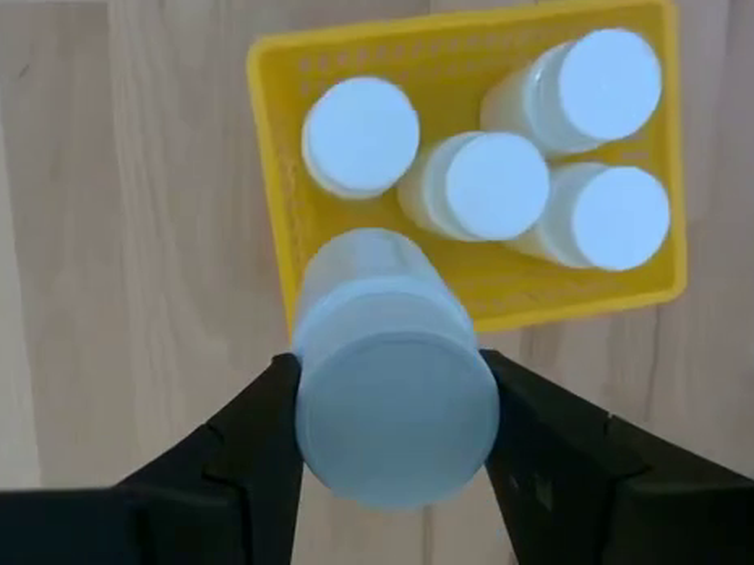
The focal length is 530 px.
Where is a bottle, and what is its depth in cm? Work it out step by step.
Location: (578, 101)
Edges: (552, 48), (591, 148)
Apparent size = sqrt((591 - 552)^2 + (148 - 48)^2) = 107 px
Actual size ≈ 3.4 cm
Distance = focal length * actual size / apparent size = 530 * 3.4 / 107 = 16.8 cm
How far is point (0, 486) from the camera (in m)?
0.238
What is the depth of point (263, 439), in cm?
7.0
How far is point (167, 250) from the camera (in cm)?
22.5
